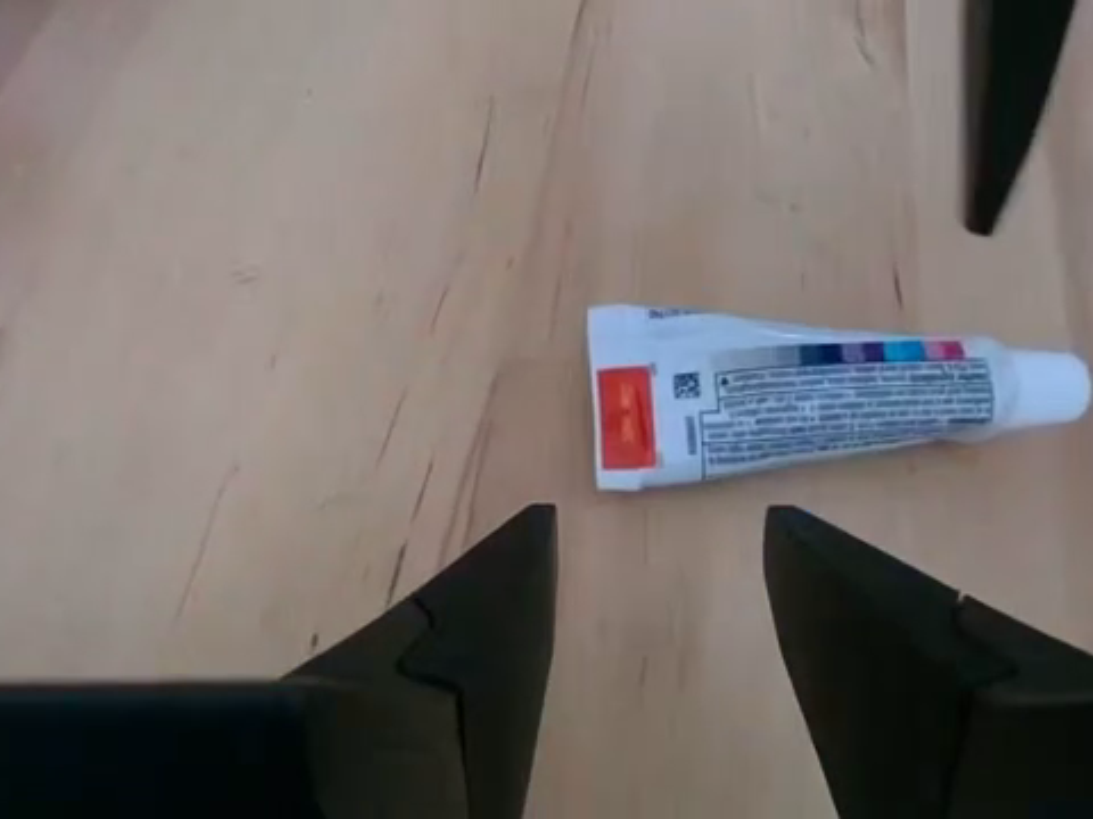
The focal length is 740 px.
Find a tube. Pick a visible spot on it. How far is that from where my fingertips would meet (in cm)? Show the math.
Where the fingertips would meet: pixel (666, 545), depth: about 11.0 cm
Tube: pixel (832, 410), depth: about 13.7 cm
Forward = object depth - fingertip depth = 13.7 - 11.0 = 2.7 cm
Right of the fingertips: about 3.3 cm
Down from the fingertips: about -2.0 cm
Distance = sqrt(forward^2 + right^2 + down^2) = sqrt(2.7^2 + 3.3^2 + (-2.0)^2) = 4.7 cm
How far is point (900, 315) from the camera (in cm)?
17.1
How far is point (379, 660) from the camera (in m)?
0.063
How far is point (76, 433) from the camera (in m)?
0.126
